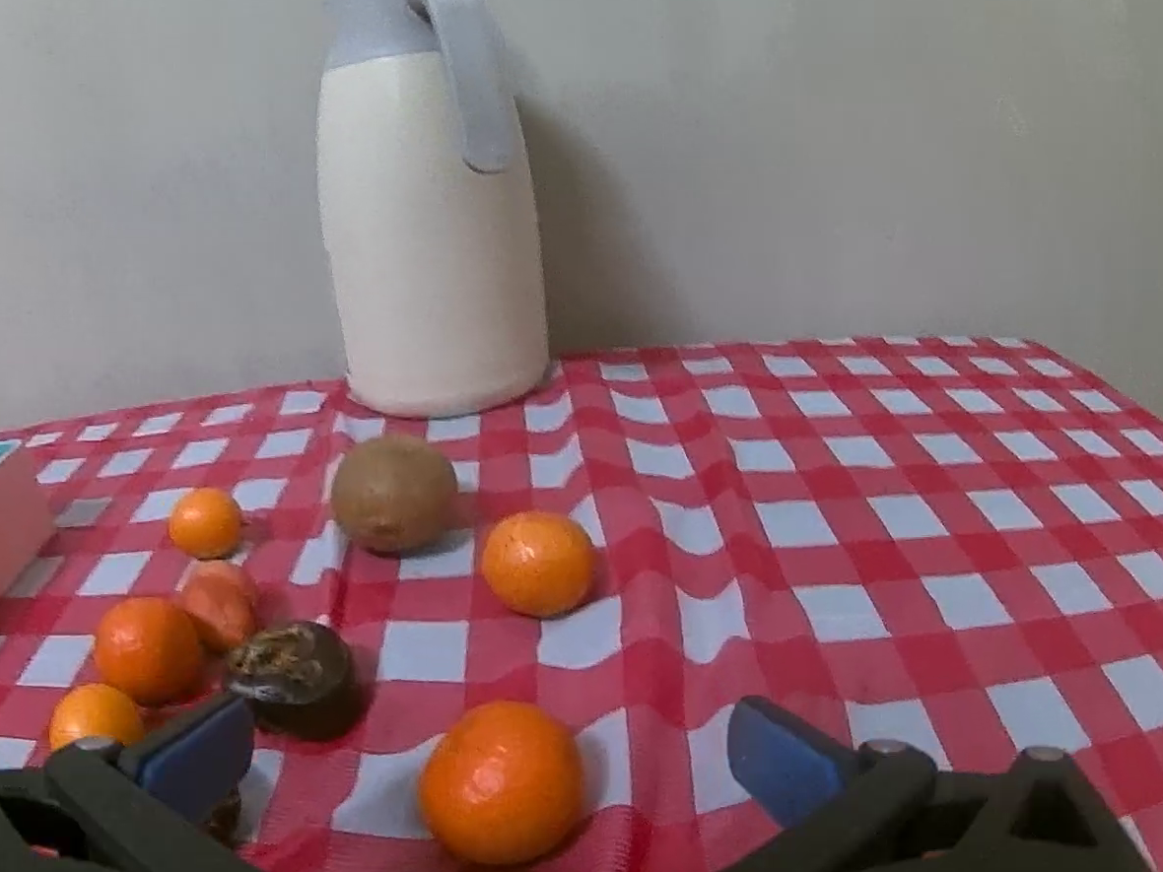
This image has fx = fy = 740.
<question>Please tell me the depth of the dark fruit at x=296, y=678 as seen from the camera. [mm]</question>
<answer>207 millimeters.</answer>
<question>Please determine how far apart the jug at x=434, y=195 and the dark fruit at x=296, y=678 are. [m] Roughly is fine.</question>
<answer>0.26 meters.</answer>
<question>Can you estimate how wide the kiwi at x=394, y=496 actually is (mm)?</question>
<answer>52 millimeters.</answer>
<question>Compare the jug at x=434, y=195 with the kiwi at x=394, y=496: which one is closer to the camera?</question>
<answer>The kiwi.</answer>
